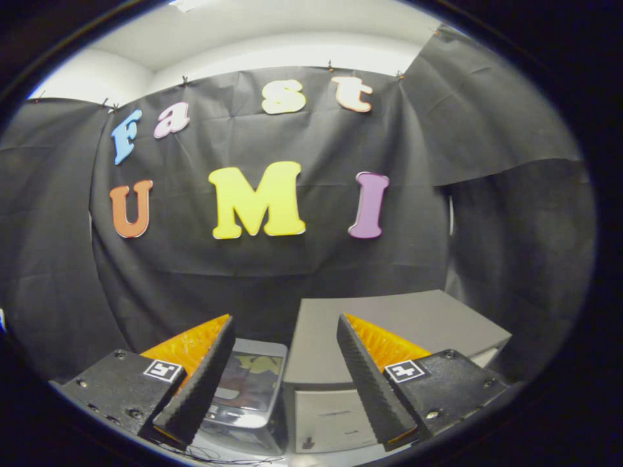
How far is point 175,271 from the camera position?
2.034 ft

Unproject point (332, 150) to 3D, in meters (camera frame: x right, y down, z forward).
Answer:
(0.071, -0.295, 0.604)

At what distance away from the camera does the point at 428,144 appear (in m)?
0.633

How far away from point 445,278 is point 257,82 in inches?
42.27

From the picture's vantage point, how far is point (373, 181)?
62.9 centimetres

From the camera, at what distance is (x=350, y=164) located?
0.618 m

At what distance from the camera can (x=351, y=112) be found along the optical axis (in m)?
0.595

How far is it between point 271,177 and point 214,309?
548mm

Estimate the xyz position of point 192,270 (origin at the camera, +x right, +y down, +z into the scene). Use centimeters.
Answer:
(-40.5, 14.7, 62.3)

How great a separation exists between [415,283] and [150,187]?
104.6 centimetres

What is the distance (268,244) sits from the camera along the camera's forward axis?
2.065 ft

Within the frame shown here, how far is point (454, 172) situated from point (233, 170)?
0.731 meters

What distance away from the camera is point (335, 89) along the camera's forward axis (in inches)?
23.11

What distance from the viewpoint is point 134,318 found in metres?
0.605

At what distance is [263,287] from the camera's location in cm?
64.2

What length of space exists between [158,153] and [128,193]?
0.736 ft

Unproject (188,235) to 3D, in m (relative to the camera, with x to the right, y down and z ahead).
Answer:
(-0.407, 0.005, 0.610)

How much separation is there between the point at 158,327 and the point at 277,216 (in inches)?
29.46
